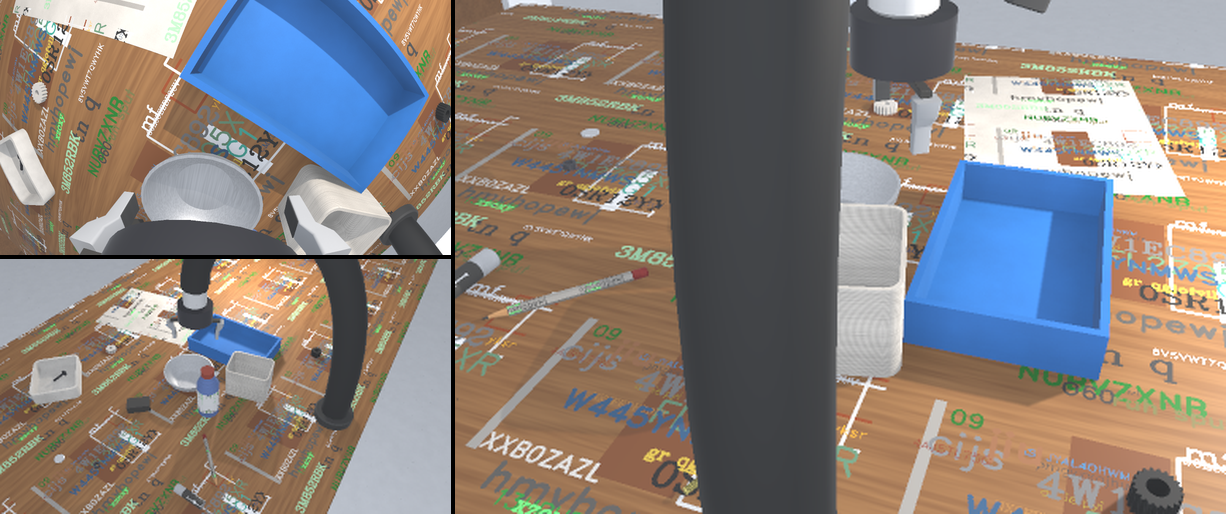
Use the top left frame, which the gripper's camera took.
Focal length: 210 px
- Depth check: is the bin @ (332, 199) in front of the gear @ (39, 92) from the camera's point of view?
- yep
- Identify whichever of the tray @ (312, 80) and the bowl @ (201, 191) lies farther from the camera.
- the bowl
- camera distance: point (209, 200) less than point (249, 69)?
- nope
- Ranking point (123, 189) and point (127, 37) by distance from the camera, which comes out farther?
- point (123, 189)
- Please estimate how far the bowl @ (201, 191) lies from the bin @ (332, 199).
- 14.2 cm
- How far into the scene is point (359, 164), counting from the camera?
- 20.6 cm
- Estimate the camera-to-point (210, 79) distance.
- 18.1 cm
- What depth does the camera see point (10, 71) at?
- 18.4 cm
